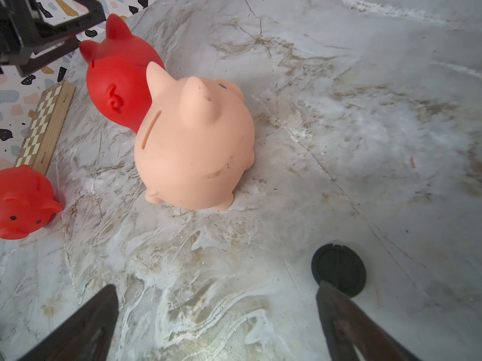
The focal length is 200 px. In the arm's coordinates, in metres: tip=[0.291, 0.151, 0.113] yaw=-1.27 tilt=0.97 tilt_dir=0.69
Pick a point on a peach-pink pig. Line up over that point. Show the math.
Peach-pink pig: at (195, 138)
Where the gripper would land: (275, 285)
Error right in the picture ≈ -0.024 m
Error up in the picture ≈ 0.092 m
Picture right, in the arm's axes = (cos(yaw), sin(yaw)) = (cos(-1.27), sin(-1.27)) = (0.296, -0.955)
Picture up, in the arm's axes = (-sin(yaw), cos(yaw)) = (0.955, 0.296)
Move = error right × picture right + error up × picture up = -0.024 × (0.296, -0.955) + 0.092 × (0.955, 0.296) = (0.081, 0.050) m
Goal = tip + move = (0.291, 0.151) + (0.081, 0.050) = (0.372, 0.201) m
Length of the move = √(0.081² + 0.050²) = 0.095 m
Already lined up (within 0.02 m)? 0.095 ≥ 0.02, so no
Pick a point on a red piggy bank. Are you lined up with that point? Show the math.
Red piggy bank: at (118, 58)
Where the gripper would land: (275, 285)
Error right in the picture ≈ -0.135 m
Error up in the picture ≈ 0.226 m
Picture right, in the arm's axes = (cos(yaw), sin(yaw)) = (cos(-1.27), sin(-1.27)) = (0.296, -0.955)
Picture up, in the arm's axes = (-sin(yaw), cos(yaw)) = (0.955, 0.296)
Move = error right × picture right + error up × picture up = -0.135 × (0.296, -0.955) + 0.226 × (0.955, 0.296) = (0.176, 0.196) m
Goal = tip + move = (0.291, 0.151) + (0.176, 0.196) = (0.467, 0.347) m
Length of the move = √(0.176² + 0.196²) = 0.263 m
Lined up (within 0.02 m)? 0.263 ≥ 0.02, so no
